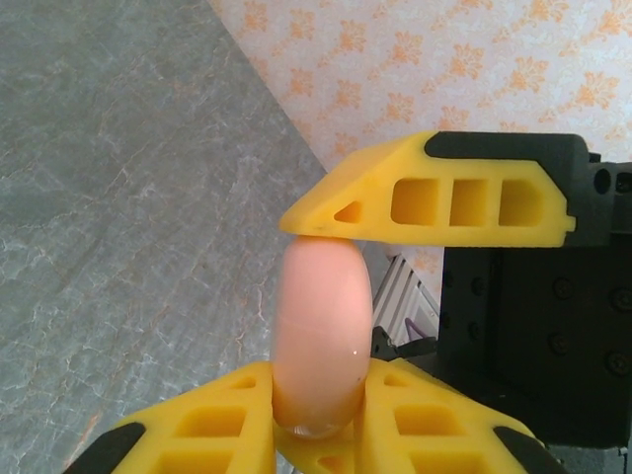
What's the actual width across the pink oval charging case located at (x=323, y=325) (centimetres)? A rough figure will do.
Side to side, the width of the pink oval charging case located at (x=323, y=325) is about 2 cm.

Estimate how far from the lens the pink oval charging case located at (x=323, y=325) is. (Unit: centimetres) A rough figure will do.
The range from the camera to the pink oval charging case located at (x=323, y=325) is 8 cm.

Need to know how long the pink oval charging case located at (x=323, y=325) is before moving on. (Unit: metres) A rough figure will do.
The maximum extent of the pink oval charging case located at (x=323, y=325) is roughly 0.04 m.

